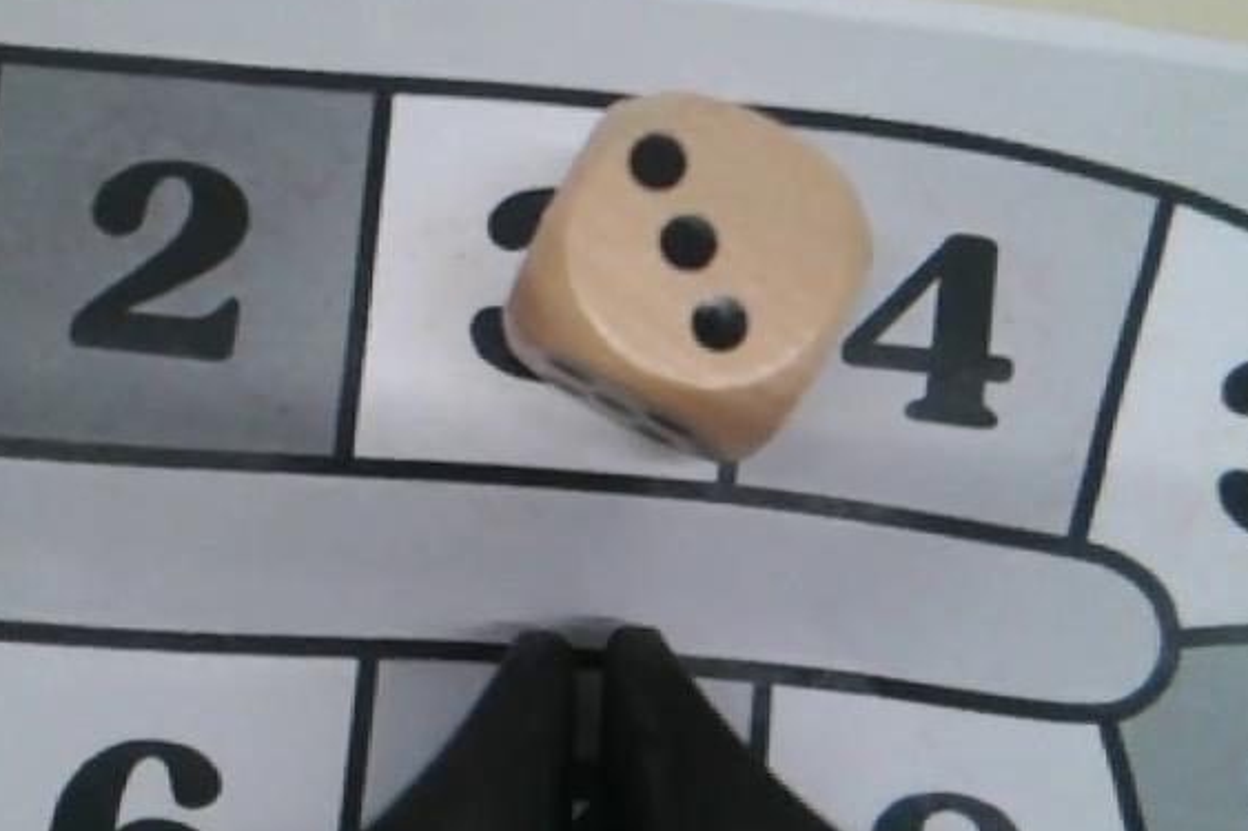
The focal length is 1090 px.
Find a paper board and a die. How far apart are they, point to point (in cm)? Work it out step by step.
Paper board: pixel (180, 550), depth ~ 12.7 cm
Die: pixel (688, 269), depth ~ 10.3 cm
Difference across the image ~ 6.2 cm
Depth difference = 12.7 - 10.3 = 2.4 cm
Distance = sqrt(difference across the image**2 + depth difference**2) = sqrt(6.2**2 + 2.4**2) = 6.6 cm
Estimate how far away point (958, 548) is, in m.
0.130
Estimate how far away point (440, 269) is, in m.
0.130
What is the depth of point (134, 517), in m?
0.127
